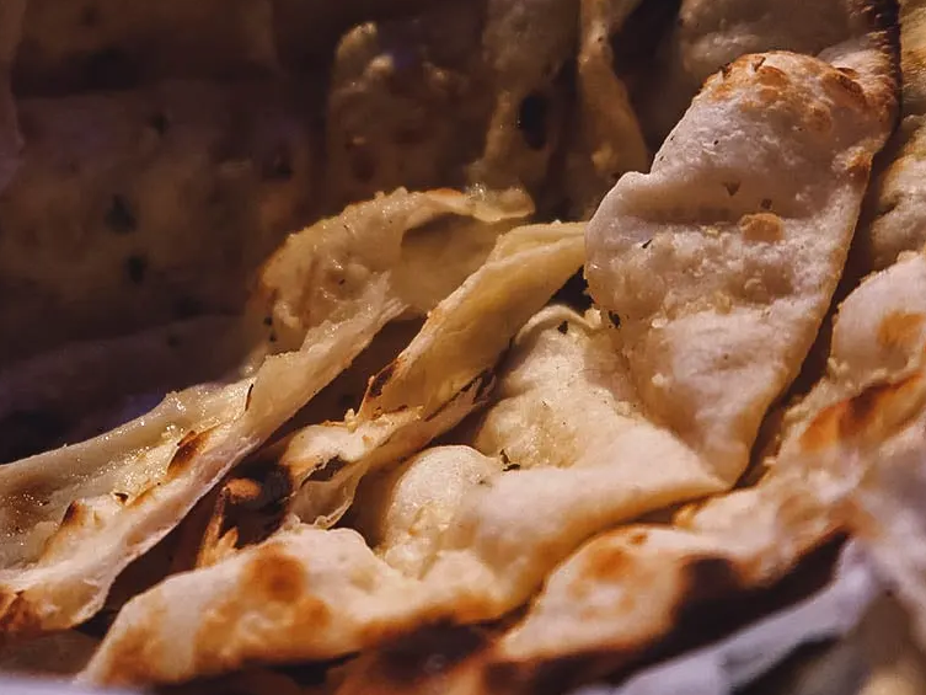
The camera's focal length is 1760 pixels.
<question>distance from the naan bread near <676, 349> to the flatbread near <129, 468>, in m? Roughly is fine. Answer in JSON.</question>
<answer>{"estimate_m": 0.12}</answer>
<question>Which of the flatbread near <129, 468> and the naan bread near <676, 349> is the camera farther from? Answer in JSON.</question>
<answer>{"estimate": "flatbread"}</answer>
